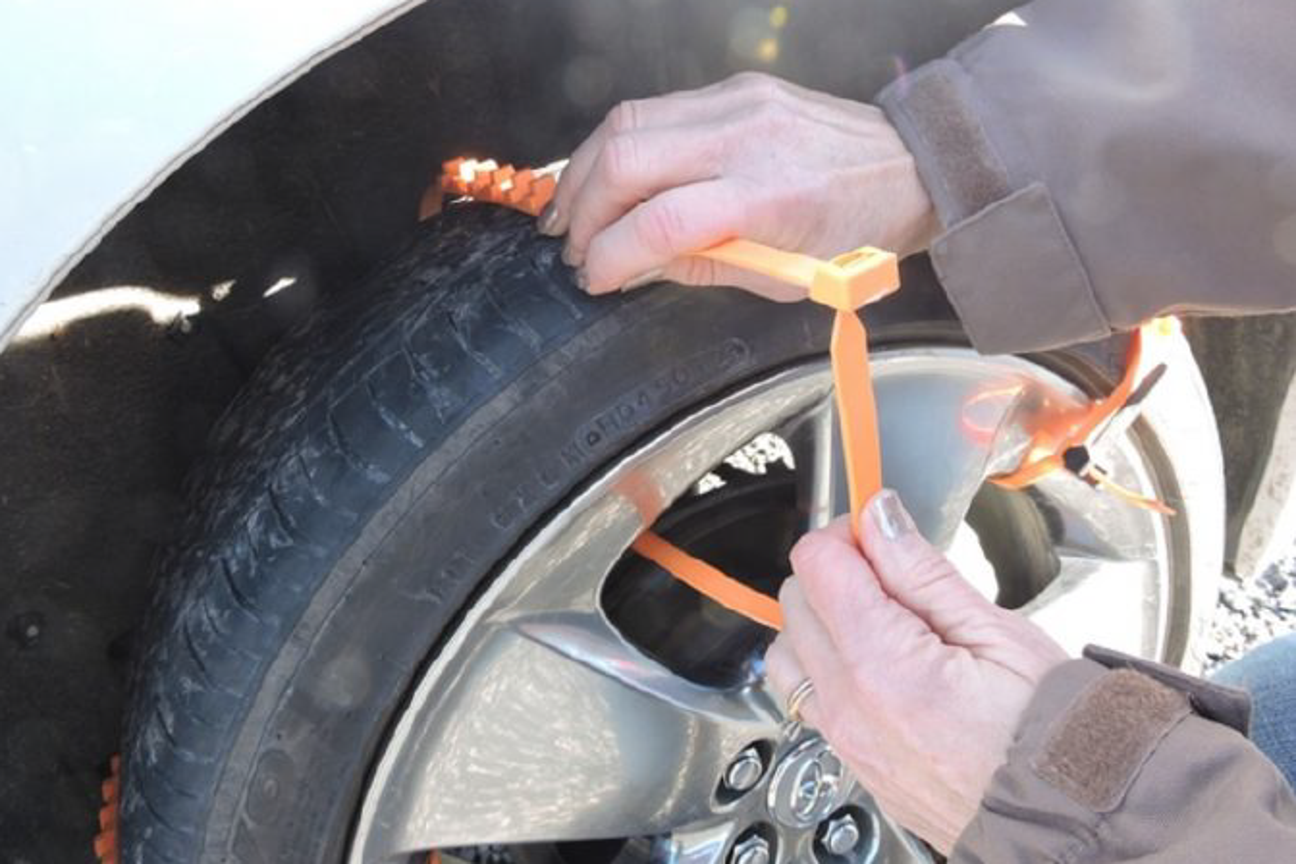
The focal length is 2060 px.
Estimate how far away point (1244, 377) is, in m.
1.390
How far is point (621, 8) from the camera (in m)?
1.056
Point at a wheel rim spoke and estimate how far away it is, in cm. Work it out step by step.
Position in the image: (567, 741)
Opposite edges: (390, 783), (776, 710)
Size in the image = sqrt((776 - 390)**2 + (783 - 710)**2) = 393 px
Real size ~ 19.9 cm
Depth = focal length * real size / size in the image = 2060 * 19.9 / 393 = 104.3 cm
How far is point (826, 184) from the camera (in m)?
0.917
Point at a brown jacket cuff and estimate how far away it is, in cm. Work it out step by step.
Position in the image: (990, 222)
Opposite edges: (913, 72), (1055, 346)
Size in the image = sqrt((1055 - 913)**2 + (346 - 72)**2) = 309 px
Real size ~ 14.2 cm
Depth = focal length * real size / size in the image = 2060 * 14.2 / 309 = 94.7 cm
